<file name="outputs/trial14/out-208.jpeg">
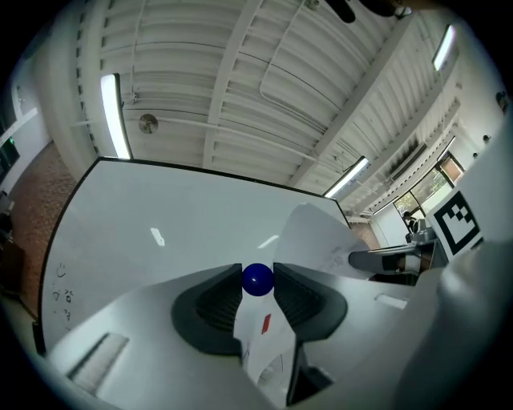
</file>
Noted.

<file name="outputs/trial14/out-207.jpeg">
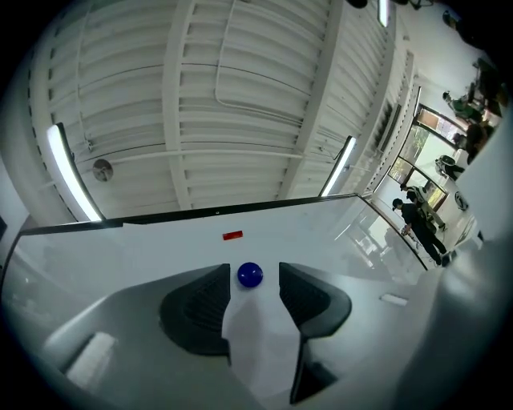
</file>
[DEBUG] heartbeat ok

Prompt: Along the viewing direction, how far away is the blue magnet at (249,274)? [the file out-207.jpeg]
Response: approximately 12.5 centimetres

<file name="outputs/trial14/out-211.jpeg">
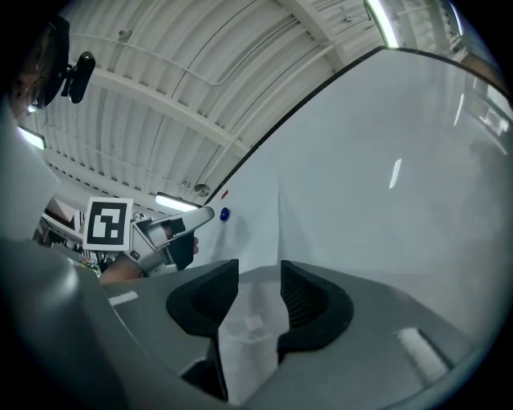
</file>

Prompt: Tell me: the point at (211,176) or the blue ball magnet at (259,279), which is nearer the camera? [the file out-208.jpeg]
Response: the blue ball magnet at (259,279)

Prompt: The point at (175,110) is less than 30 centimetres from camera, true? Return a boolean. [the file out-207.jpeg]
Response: false

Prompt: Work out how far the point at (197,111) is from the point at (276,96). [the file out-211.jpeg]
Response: approximately 84.9 centimetres

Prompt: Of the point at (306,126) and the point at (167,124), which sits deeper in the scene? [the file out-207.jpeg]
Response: the point at (306,126)

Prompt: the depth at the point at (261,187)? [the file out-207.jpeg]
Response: approximately 184.2 centimetres

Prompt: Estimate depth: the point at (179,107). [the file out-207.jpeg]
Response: approximately 79.6 centimetres

